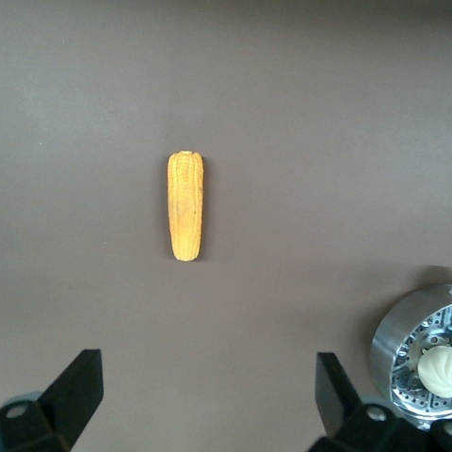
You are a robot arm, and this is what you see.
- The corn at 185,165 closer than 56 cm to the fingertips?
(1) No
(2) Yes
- 2
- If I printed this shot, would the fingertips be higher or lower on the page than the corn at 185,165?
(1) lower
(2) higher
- 1
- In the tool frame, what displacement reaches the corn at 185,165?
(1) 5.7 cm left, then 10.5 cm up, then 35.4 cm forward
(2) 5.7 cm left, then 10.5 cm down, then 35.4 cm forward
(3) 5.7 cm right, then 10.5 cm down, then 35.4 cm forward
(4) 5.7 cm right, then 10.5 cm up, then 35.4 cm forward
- 1
